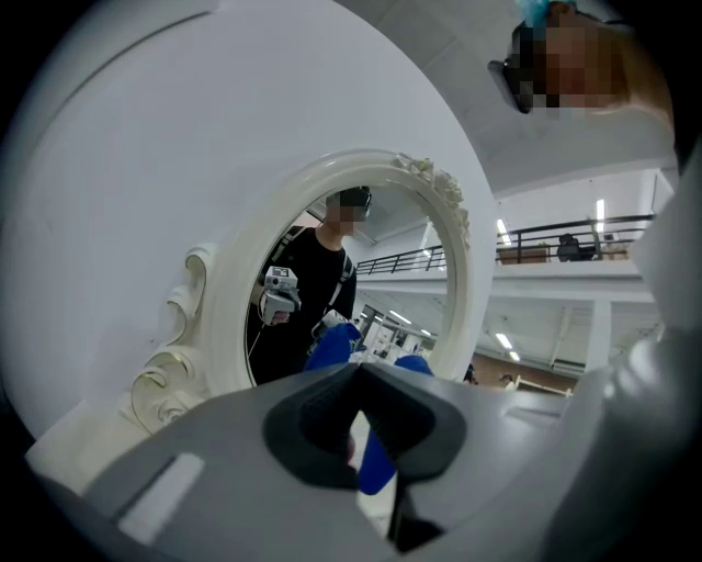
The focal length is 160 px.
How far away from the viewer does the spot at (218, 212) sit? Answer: 17.7 cm
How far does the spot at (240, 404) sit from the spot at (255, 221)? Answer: 19.2 cm
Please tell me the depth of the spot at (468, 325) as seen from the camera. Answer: 39.0 cm
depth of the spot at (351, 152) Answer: 23.2 cm
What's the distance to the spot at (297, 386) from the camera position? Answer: 7.2 cm
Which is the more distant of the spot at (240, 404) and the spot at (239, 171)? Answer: The spot at (239, 171)
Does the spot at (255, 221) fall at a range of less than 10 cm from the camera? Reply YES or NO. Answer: NO
